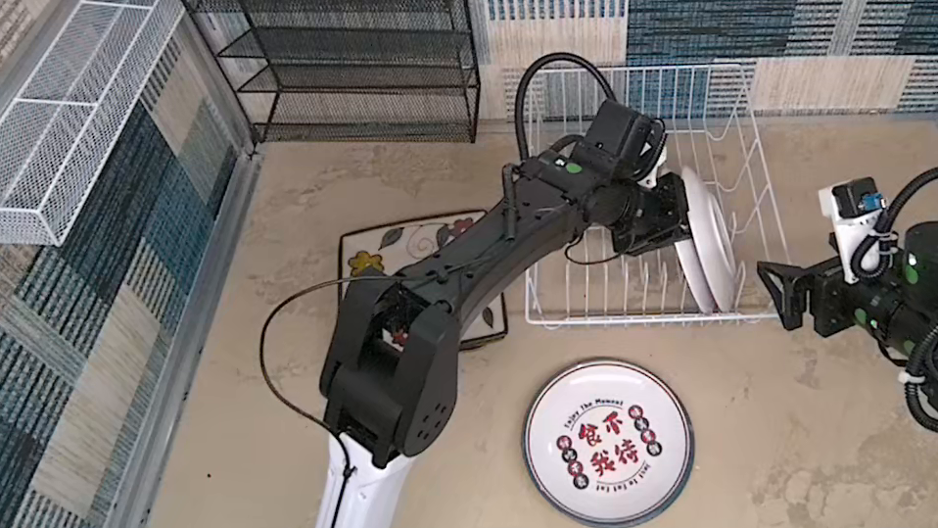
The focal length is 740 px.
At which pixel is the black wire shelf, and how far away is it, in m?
(323, 29), 1.112 m
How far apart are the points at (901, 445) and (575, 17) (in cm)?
72.3
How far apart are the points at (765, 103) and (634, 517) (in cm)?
71.7
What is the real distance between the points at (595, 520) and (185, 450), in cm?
51.8
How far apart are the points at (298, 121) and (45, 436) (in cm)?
59.1
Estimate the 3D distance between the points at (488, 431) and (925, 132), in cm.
86.1
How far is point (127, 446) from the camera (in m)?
0.937
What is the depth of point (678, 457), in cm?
85.8
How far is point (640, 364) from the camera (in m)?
0.935
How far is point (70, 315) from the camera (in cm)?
83.7
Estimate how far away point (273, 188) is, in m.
1.175
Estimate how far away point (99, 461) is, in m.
0.879
